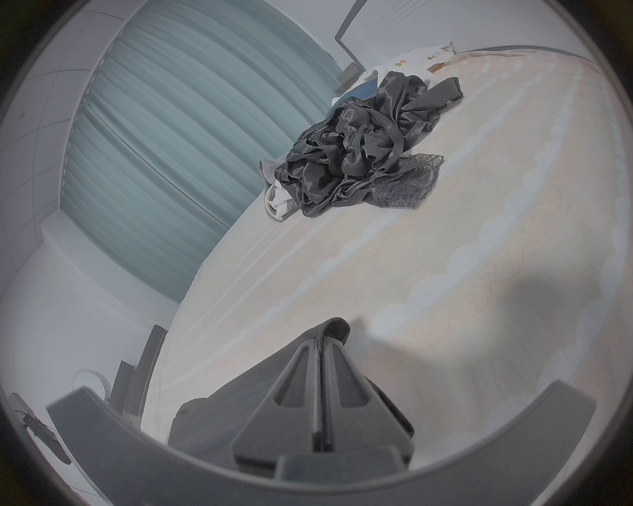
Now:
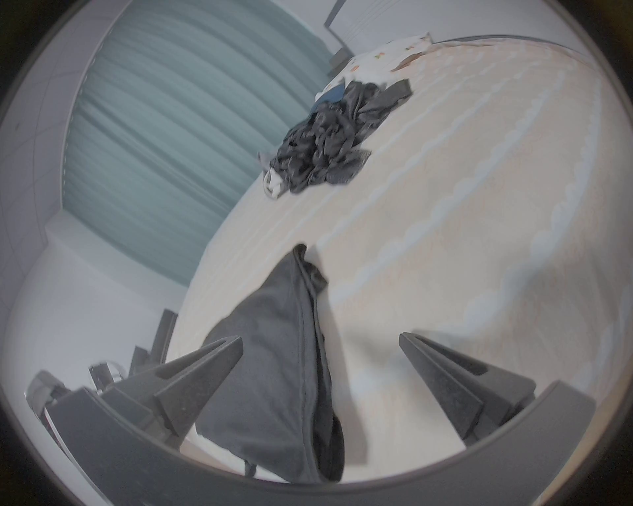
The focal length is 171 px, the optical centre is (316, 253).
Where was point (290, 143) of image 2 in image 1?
[307, 143]
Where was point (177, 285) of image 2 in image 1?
[170, 301]
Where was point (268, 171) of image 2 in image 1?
[272, 184]
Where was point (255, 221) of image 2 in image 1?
[252, 247]
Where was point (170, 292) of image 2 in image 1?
[162, 308]
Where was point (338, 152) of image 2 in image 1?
[387, 155]
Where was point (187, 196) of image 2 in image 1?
[184, 210]
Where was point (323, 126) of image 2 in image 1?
[354, 125]
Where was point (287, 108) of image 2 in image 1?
[294, 124]
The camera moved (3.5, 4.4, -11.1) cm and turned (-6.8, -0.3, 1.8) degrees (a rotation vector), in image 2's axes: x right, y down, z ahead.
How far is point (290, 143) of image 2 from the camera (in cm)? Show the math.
Match in image 1: (307, 143)
Lens distortion: too large to triangulate
Estimated depth ≈ 30.2 cm
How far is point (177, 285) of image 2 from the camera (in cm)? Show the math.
Match in image 1: (170, 301)
Lens distortion: too large to triangulate
Estimated depth ≈ 215.9 cm
